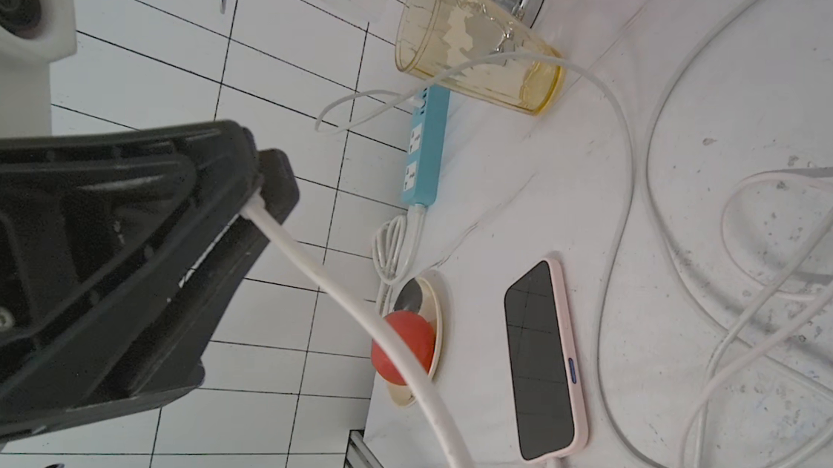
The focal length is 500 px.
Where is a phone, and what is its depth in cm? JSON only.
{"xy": [552, 426], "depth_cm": 38.5}
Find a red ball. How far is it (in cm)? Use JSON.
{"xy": [418, 323], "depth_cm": 58.0}
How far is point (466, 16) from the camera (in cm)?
40.4
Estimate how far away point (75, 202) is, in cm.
10.6
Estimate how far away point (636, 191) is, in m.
0.367
